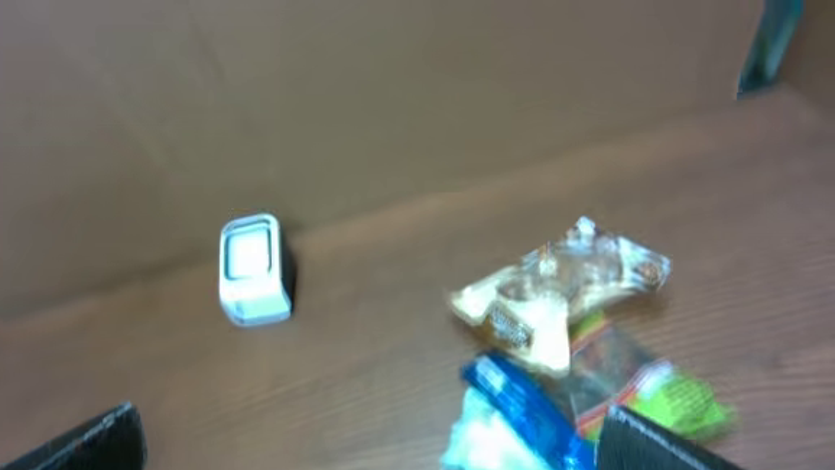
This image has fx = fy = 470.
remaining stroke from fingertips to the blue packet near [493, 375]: 12 inches.
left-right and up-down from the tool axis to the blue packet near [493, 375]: 5 inches to the right, 9 inches down.
